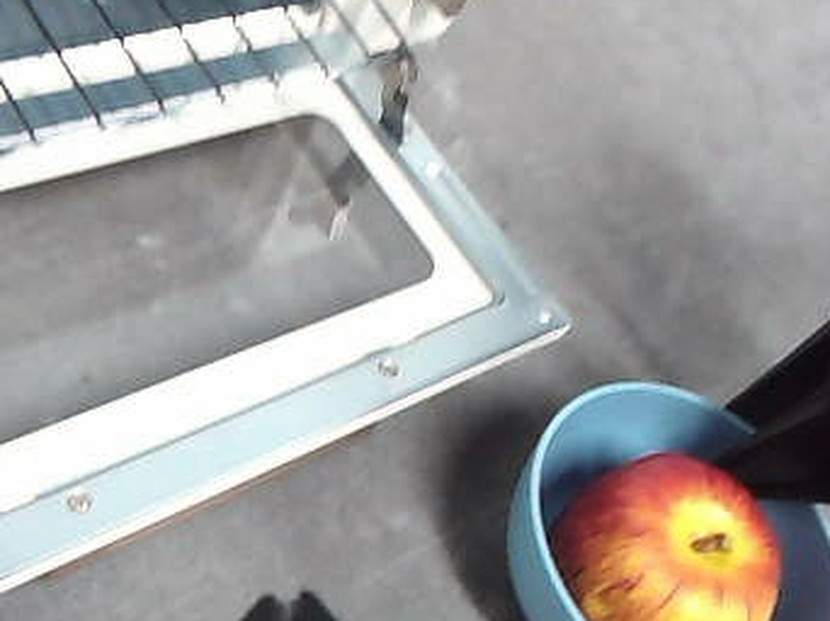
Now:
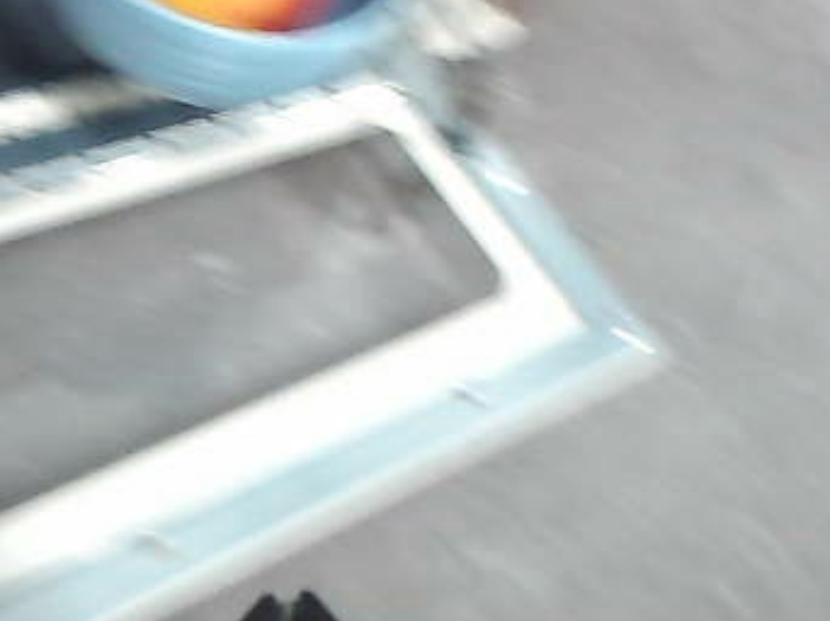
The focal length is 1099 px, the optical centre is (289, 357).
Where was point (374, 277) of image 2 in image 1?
[300, 254]
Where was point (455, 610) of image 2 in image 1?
[374, 576]
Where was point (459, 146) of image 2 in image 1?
[389, 132]
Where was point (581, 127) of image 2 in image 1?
[515, 123]
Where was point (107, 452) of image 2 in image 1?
[39, 419]
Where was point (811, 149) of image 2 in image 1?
[737, 151]
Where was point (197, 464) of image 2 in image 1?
[122, 426]
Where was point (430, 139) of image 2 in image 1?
[367, 130]
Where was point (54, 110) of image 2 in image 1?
out of view
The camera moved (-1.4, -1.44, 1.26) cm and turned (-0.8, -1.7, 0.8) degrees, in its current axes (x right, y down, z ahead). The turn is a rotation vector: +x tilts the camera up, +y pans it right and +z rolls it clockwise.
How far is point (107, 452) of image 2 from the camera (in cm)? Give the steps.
Match in image 1: (39, 419)
Lens distortion: small
With the camera's turn undone = (39, 419) rotated by (0.8, 1.7, -0.8) degrees = (74, 407)
Disparity in y = 407 - 452 = -45 px
Pixels from centre = 407 - 357 = 50 px
Depth = (focal length · move down - pixels from centre · move ahead) / disparity = (1099 · (-1.44) - 50 · 1.26) / (-45) = (-1582.56 - 63) / (-45) = -1645.56 / (-45) = 36.6 cm
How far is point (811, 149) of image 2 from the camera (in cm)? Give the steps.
Match in image 1: (737, 151)
Lens distortion: small
With the camera's turn undone = (737, 151) rotated by (0.8, 1.7, -0.8) degrees = (774, 126)
Disparity in x = 774 - 811 = -37 px
Pixels from centre = 774 - 289 = 485 px
Depth = (focal length · move right - pixels from centre · move ahead) / disparity = (1099 · (-1.4) - 485 · 1.26) / (-37) = (-1538.6 - 611.1) / (-37) = -2149.7 / (-37) = 58.1 cm
